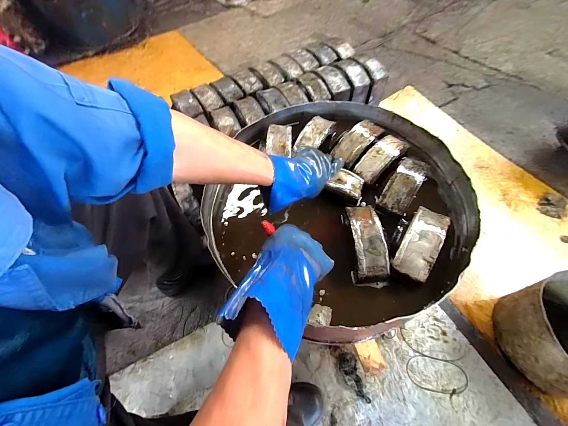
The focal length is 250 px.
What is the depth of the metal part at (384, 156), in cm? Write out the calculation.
Endpoints: (360, 177), (399, 139)
True span ~ 13.0 cm
Span in pixels = sqrt((399 - 360)**2 + (177 - 139)**2) = 54 px
Distance from the camera = focal length * true span / span in pixels = 250 * 13.0 / 54 = 60.2 cm
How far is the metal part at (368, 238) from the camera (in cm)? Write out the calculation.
Endpoints: (363, 206), (375, 277)
True span ~ 14.6 cm
Span in pixels = sqrt((375 - 363)**2 + (277 - 206)**2) = 72 px
Distance from the camera = focal length * true span / span in pixels = 250 * 14.6 / 72 = 50.7 cm
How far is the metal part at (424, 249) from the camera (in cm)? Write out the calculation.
Endpoints: (438, 213), (409, 277)
True span ~ 13.6 cm
Span in pixels = sqrt((438 - 409)**2 + (277 - 213)**2) = 70 px
Distance from the camera = focal length * true span / span in pixels = 250 * 13.6 / 70 = 48.6 cm
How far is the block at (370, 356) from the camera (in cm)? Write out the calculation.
Endpoints: (363, 341), (377, 372)
True span ~ 7.6 cm
Span in pixels = sqrt((377 - 363)**2 + (372 - 341)**2) = 34 px
Distance from the camera = focal length * true span / span in pixels = 250 * 7.6 / 34 = 55.9 cm
